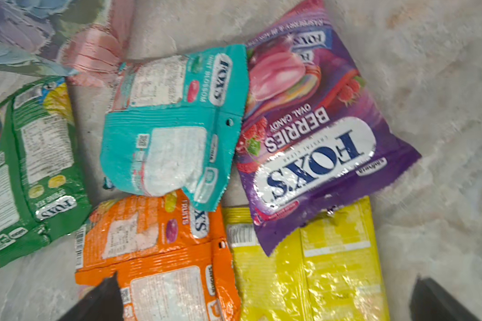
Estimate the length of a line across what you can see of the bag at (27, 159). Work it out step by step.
Physical size ≈ 16.1 cm
Edge pixels: (14, 92), (44, 246)
Apparent size = √((44 − 14)² + (246 − 92)²) = 157 px
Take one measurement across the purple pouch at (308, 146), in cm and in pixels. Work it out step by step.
Physical size ≈ 14.7 cm
Edge pixels: (247, 45), (343, 205)
Apparent size = √((343 − 247)² + (205 − 45)²) = 187 px
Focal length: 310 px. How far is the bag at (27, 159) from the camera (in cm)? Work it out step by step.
Depth = focal length × physical size / apparent size = 310 × 16.1 / 157 = 31.8 cm
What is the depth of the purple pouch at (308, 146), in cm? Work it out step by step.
Depth = focal length × physical size / apparent size = 310 × 14.7 / 187 = 24.4 cm
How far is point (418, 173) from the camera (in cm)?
23.8
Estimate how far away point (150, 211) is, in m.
0.271
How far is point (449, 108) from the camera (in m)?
0.238
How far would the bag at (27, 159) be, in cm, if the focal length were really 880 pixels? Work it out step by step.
Depth = focal length × physical size / apparent size = 880 × 16.1 / 157 = 90.2 cm
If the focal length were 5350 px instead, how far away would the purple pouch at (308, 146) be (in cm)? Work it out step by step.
Depth = focal length × physical size / apparent size = 5350 × 14.7 / 187 = 420.6 cm
